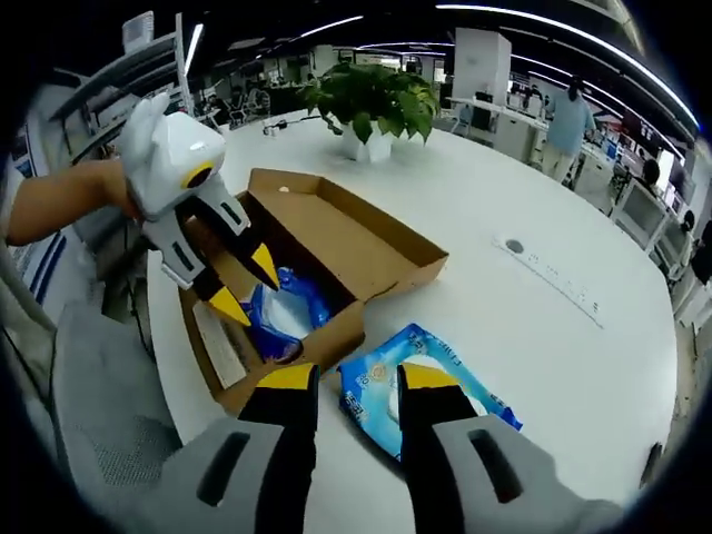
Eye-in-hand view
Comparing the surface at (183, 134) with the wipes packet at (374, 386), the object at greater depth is the wipes packet at (374, 386).
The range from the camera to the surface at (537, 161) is 2.354 m.
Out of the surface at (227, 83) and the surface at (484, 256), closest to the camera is the surface at (484, 256).
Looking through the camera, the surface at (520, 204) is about 0.473 m away.
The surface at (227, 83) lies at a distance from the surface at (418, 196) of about 6.585 m.
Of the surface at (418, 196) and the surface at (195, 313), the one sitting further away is the surface at (418, 196).
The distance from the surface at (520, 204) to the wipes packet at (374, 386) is 0.549 m.
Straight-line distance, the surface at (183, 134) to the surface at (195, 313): 0.195 m.
